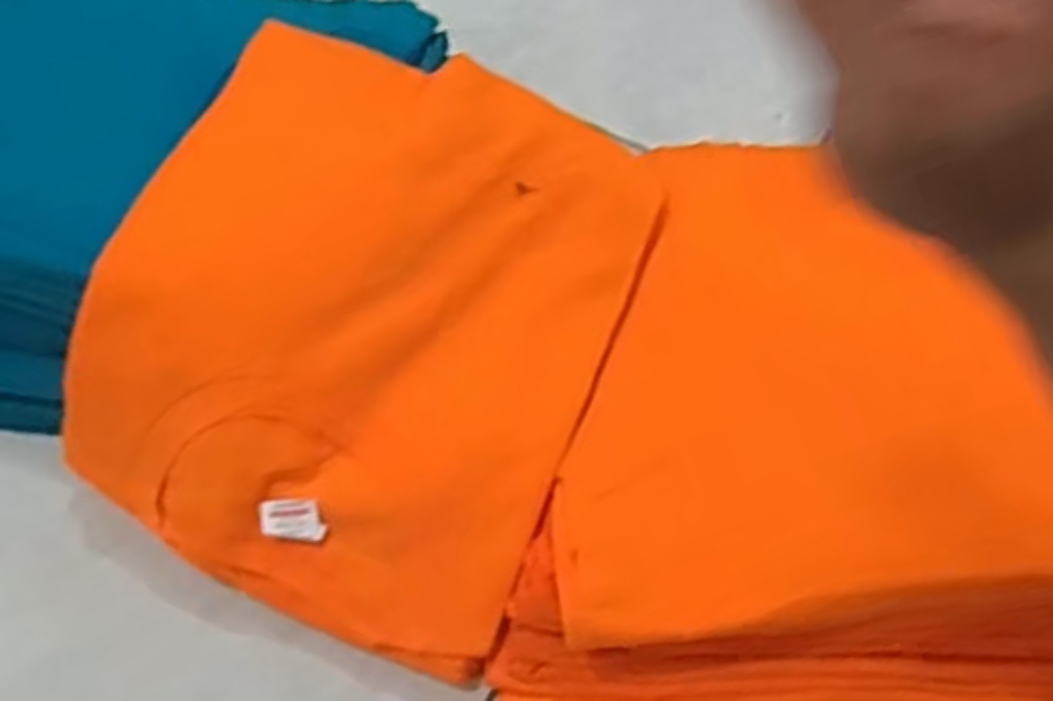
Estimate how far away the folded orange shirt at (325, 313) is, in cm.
63.4
